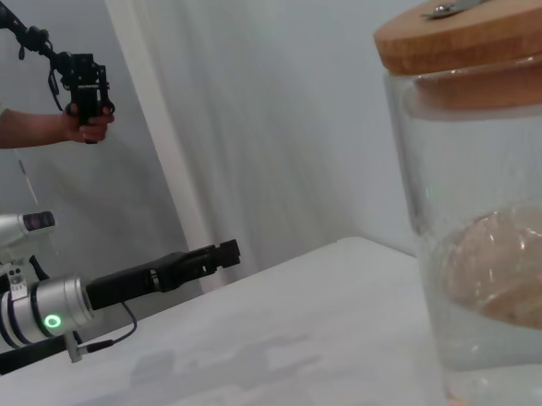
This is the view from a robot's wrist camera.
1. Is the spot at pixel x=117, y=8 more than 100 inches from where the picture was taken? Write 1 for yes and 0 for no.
0
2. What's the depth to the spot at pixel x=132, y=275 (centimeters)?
50.9 centimeters
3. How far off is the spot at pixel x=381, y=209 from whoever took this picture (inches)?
30.9 inches
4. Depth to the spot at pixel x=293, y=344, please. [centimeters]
61.7 centimeters
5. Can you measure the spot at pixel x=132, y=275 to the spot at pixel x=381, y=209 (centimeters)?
39.8 centimeters
